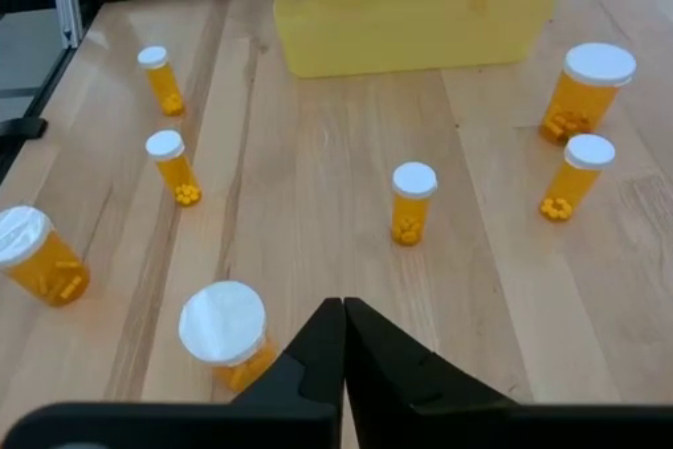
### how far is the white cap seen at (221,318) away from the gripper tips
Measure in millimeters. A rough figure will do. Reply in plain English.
Straight-line range from the fingertips to the white cap seen at (221,318): 123 millimetres.

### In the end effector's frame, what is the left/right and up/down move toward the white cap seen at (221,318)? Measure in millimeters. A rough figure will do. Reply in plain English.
In the tool frame, pointing the fingers straight at the white cap seen at (221,318) calls for a shift of 50 millimetres left and 59 millimetres down.

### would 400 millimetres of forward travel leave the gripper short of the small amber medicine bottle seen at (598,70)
Nope

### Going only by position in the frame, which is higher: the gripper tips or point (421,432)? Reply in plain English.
In the frame, the gripper tips appear higher than point (421,432).

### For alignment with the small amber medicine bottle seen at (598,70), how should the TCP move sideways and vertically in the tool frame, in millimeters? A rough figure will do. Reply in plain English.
Getting the TCP in line with the small amber medicine bottle seen at (598,70) takes 199 millimetres right and 61 millimetres up.

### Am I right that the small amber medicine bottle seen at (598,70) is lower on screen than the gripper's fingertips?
Nope.

